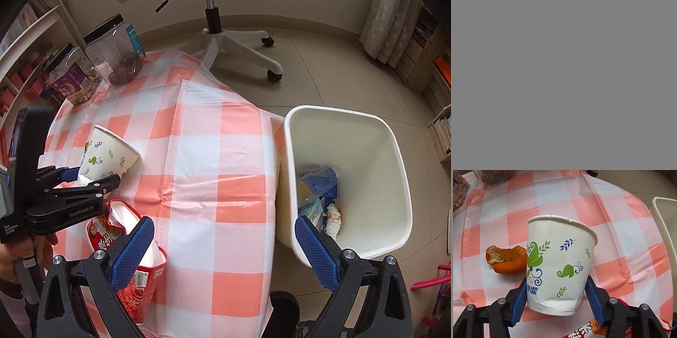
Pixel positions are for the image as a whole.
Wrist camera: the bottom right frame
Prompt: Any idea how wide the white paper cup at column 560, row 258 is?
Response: 2.3 inches

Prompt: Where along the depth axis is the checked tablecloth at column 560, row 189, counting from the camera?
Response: 7.1 inches

